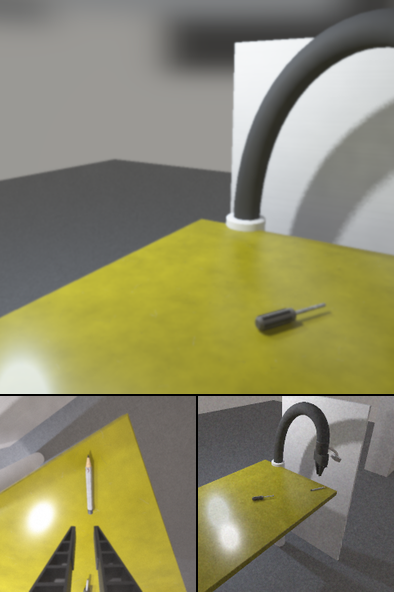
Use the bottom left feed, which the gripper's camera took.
Tell me how far into the scene the surface at <93, 510> sits, measured from the camera.
205 mm.
Tell me how far into the scene the pencil at <89, 486> sits, measured from the camera.
173 mm.
Tell me how far into the scene the surface at <0, 398> sits, measured from the camera.
288 mm.
